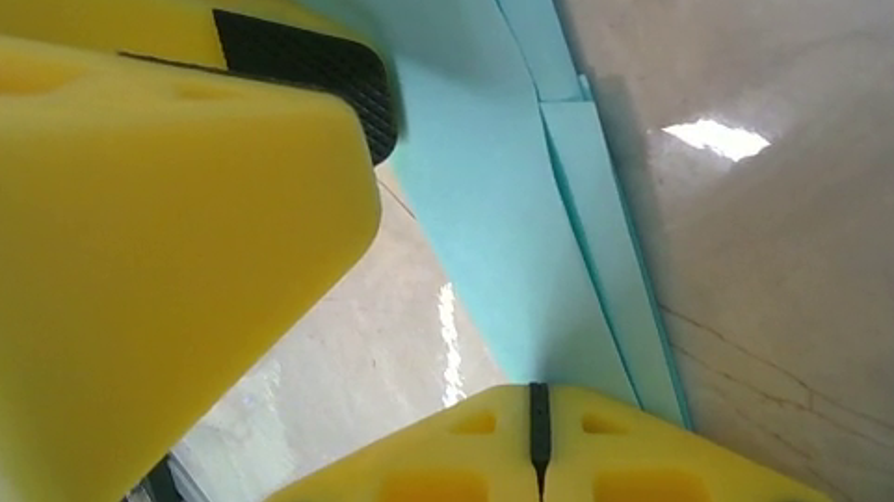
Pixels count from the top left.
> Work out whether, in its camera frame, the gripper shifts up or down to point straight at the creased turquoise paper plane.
Up.
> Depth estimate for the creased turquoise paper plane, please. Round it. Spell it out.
Three inches.
